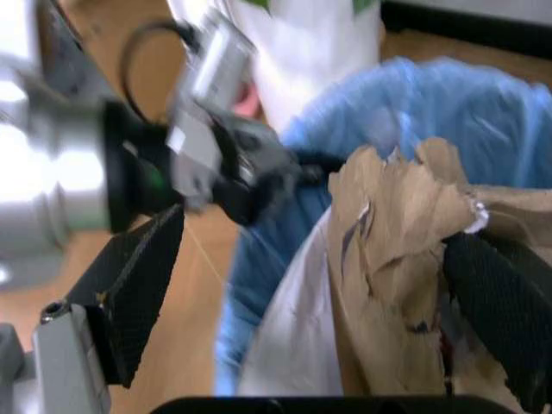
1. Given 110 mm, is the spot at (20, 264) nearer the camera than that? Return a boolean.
False
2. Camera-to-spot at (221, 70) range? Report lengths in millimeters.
159
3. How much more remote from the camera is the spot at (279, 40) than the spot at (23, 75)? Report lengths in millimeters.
444
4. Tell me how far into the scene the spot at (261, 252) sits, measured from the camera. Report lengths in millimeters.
212
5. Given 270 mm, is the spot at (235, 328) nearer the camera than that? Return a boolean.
True
